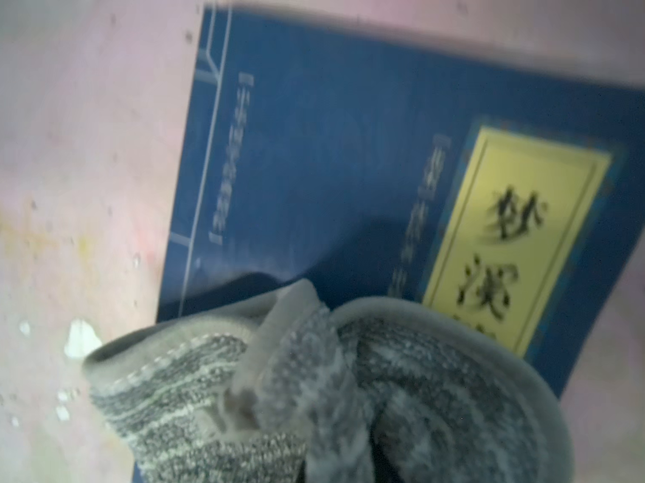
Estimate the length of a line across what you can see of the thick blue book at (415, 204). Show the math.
Real span ~ 14.6 cm
Endpoints: (180, 161), (634, 245)
Span in pixels = sqrt((634 - 180)**2 + (245 - 161)**2) = 462 px
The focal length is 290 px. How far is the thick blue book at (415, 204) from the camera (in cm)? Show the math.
Distance = focal length * real span / span in pixels = 290 * 14.6 / 462 = 9.2 cm
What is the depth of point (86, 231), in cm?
11.8
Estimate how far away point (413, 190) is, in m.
0.09
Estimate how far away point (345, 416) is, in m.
0.07
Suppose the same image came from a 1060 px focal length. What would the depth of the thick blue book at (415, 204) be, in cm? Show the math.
Distance = focal length * real span / span in pixels = 1060 * 14.6 / 462 = 33.5 cm
